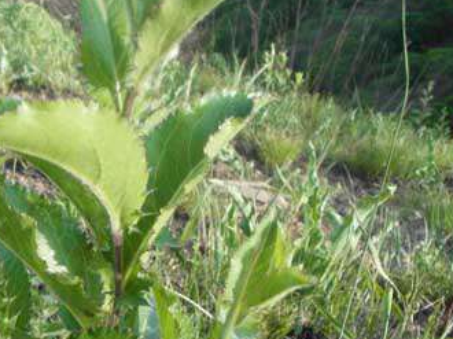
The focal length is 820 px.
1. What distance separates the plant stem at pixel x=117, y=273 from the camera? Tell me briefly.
41.1 cm or so.
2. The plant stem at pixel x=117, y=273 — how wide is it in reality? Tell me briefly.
0.4 cm wide.
